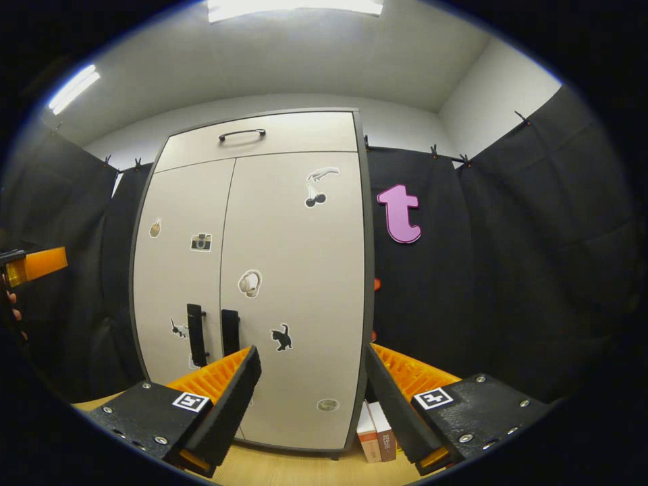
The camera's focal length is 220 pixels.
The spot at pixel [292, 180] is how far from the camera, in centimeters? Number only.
44.1
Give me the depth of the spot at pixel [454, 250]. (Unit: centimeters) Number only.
85.1
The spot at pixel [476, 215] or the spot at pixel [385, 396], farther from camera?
spot at pixel [476, 215]
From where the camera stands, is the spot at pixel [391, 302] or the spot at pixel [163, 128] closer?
spot at pixel [391, 302]
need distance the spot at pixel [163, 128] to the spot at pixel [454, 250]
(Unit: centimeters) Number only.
290.2
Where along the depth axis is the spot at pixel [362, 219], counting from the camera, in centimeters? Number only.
40.6
